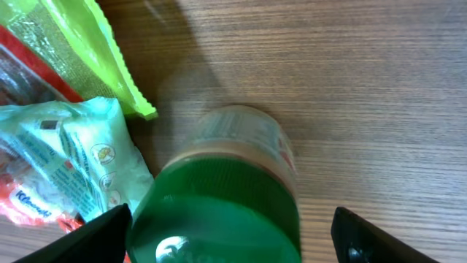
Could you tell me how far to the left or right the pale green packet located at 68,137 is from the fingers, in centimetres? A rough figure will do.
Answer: left by 9
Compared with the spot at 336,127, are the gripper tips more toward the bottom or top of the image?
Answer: bottom
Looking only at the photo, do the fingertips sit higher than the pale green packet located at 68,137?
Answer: no
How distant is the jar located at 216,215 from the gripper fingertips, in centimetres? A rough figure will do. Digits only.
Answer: 2
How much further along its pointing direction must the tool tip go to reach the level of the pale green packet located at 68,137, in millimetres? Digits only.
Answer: 40
